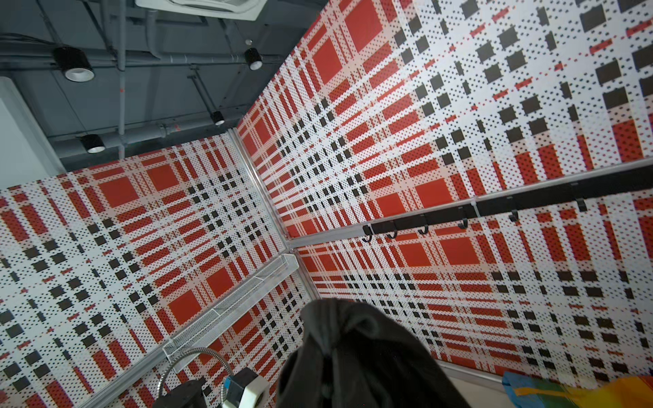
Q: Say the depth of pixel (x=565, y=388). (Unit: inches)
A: 19.4 inches
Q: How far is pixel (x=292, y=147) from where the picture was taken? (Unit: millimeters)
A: 734 millimeters
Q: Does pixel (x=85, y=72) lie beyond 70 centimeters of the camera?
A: Yes
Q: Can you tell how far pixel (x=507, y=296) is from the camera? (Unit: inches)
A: 20.4 inches
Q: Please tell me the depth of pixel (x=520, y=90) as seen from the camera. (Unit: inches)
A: 14.2 inches
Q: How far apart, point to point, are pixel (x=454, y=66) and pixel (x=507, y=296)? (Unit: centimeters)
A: 47.9 centimeters
